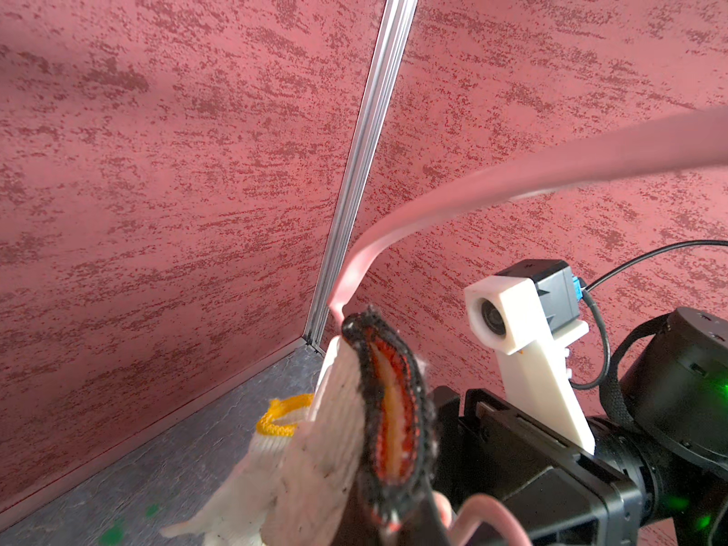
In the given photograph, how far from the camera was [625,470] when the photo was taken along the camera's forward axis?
5.96 inches

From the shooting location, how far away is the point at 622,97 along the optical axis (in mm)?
355

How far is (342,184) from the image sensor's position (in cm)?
60.4

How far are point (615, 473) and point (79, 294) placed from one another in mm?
457

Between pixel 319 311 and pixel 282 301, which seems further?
pixel 319 311

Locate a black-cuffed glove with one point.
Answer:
[334, 426]

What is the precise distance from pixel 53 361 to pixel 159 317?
10.1 cm

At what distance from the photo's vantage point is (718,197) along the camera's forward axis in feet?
1.064

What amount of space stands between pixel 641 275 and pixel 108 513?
748mm

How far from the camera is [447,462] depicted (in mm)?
182

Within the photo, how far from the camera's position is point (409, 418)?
69mm

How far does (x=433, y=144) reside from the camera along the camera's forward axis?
50.9 centimetres

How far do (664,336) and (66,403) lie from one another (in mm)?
575

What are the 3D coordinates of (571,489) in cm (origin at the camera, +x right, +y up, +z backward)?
(7.9, -7.7, -11.0)

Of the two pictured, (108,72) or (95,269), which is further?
(95,269)

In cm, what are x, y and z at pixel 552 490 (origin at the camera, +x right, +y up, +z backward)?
(7.3, -7.8, -11.3)

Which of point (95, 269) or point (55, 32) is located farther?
point (95, 269)

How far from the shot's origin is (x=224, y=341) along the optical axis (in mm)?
555
